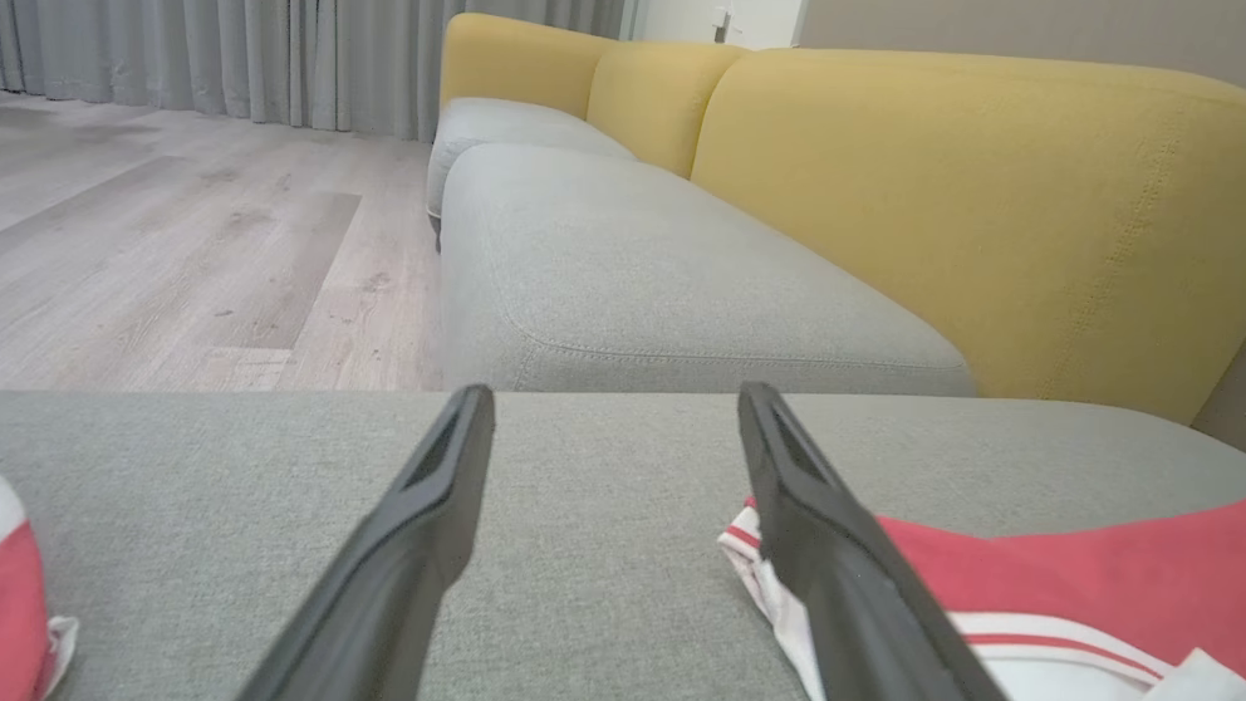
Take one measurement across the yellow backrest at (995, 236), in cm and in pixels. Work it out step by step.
Actual span ≈ 41.4 cm
Edge pixels: (976, 378), (1020, 59)
Apparent span = √((1020 − 976)² + (378 − 59)²) = 322 px
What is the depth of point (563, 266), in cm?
65.3
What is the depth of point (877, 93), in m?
0.962
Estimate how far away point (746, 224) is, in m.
1.002
